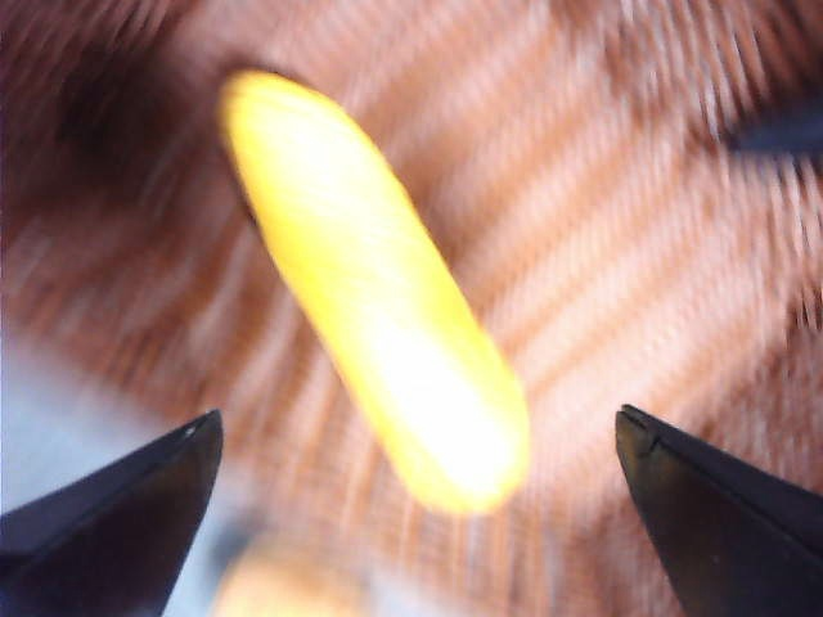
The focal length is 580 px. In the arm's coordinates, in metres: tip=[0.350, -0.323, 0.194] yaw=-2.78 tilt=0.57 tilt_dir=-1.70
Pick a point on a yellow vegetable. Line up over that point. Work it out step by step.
Yellow vegetable: pixel (439, 395)
Where the gripper would land: (363, 415)
Offset right in the picture ~ 0.023 m
Offset up in the picture ~ 0.006 m
Picture right, in the arm's axes = (cos(yaw), sin(yaw)) = (cos(-2.78), sin(-2.78)) = (-0.935, -0.354)
Picture up, in the arm's axes = (-sin(yaw), cos(yaw)) = (0.354, -0.935)
Move = offset right * picture right + offset up * picture up = 0.023 * (-0.935, -0.354) + 0.006 * (0.354, -0.935) = (-0.019, -0.014) m
Goal = tip + move = (0.350, -0.323) + (-0.019, -0.014) = (0.331, -0.337) m
Distance to move = sqrt((-0.019)**2 + (-0.014)**2) = 0.024 m
Lined up before the move (within 0.02 m)? 0.024 >= 0.02, so no
